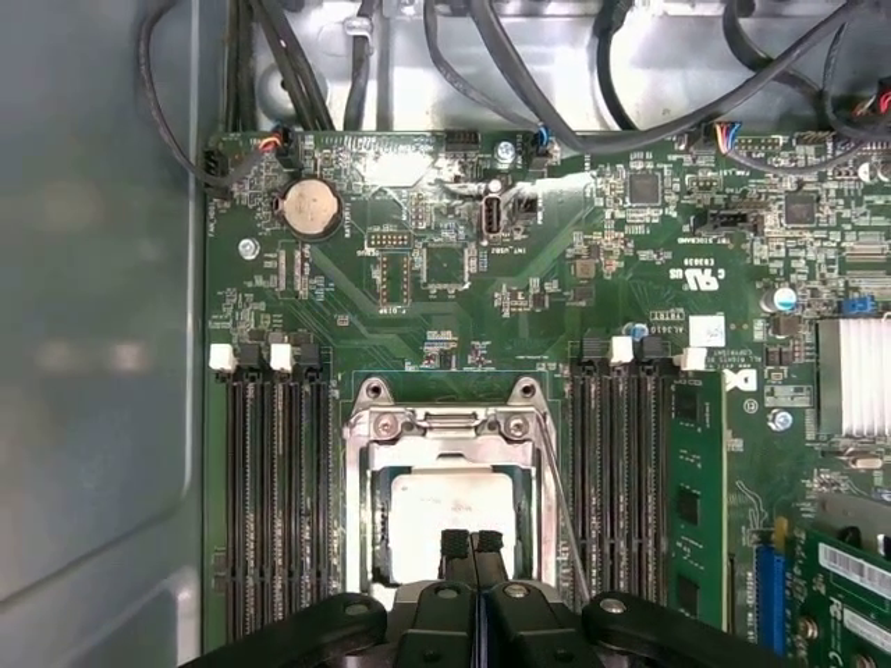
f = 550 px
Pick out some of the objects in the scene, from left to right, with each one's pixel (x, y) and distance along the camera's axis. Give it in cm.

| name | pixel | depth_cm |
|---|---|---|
| black cable | [146, 75] | 16.3 |
| black cable | [231, 89] | 21.7 |
| black RAM slot | [235, 395] | 19.8 |
| black cable | [247, 74] | 21.9 |
| black RAM slot | [266, 407] | 19.8 |
| black cable | [293, 85] | 21.3 |
| black RAM slot | [318, 418] | 19.9 |
| black cable | [319, 103] | 21.4 |
| black cable | [354, 112] | 21.7 |
| black cable | [457, 81] | 15.7 |
| black cable | [506, 57] | 15.3 |
| black RAM slot | [584, 420] | 19.9 |
| black cable | [599, 29] | 21.5 |
| green expansion card | [663, 359] | 19.5 |
| black cable | [742, 48] | 19.2 |
| blue slot connector | [770, 564] | 19.1 |
| black cable | [841, 159] | 20.2 |
| silver heat sink | [854, 354] | 19.2 |
| blue slot connector | [865, 304] | 19.6 |
| black cable | [876, 132] | 19.5 |

